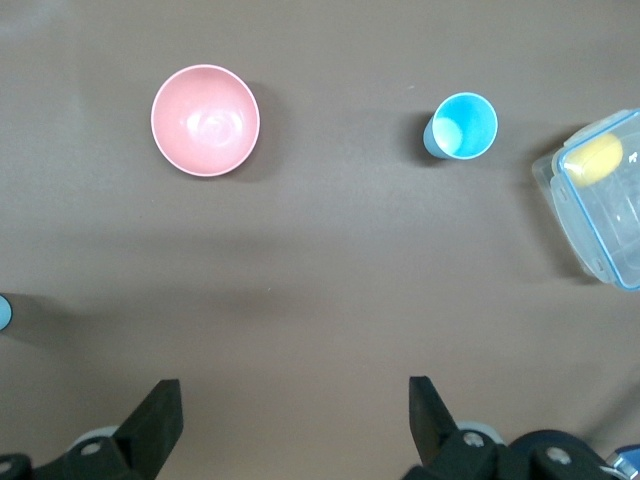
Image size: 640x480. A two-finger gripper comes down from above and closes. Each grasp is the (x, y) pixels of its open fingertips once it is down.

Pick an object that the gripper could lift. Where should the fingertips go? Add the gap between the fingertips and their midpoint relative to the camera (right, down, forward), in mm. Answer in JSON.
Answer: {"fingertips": [[423, 151], [442, 140]], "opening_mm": 27, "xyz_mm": [140, -121, 489]}

